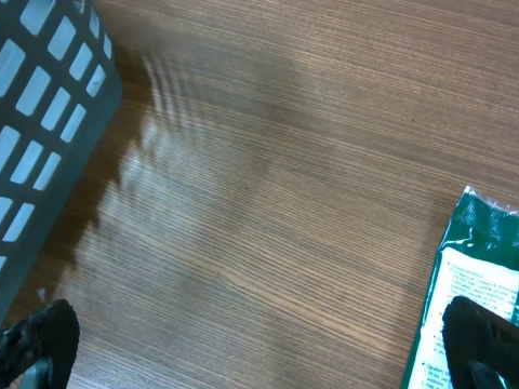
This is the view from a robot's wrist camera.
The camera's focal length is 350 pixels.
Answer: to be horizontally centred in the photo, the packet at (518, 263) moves left.
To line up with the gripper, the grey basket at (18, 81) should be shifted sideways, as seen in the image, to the right.
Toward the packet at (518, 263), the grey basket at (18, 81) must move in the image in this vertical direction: down.
